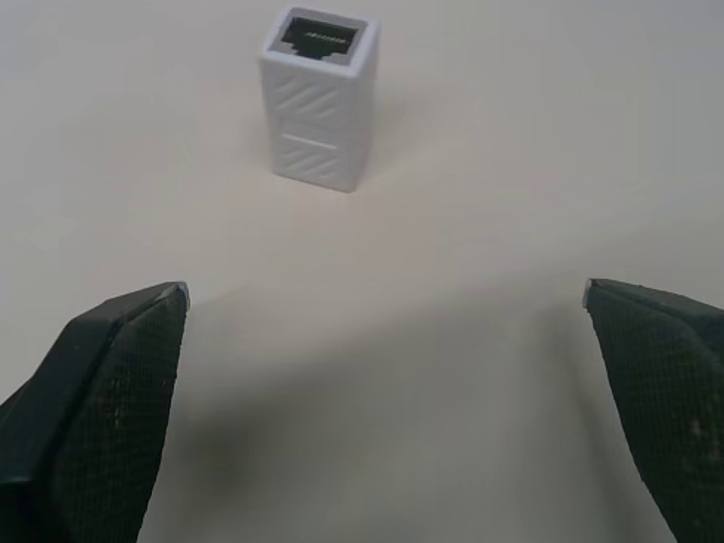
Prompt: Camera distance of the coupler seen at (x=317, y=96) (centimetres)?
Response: 10.7

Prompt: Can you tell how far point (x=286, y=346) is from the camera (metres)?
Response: 0.110

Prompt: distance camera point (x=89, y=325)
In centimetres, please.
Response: 7.2

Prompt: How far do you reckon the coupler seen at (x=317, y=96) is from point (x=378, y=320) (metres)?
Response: 0.044

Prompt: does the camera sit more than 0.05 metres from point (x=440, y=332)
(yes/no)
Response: Yes.

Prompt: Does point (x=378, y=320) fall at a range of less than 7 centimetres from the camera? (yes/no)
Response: No.

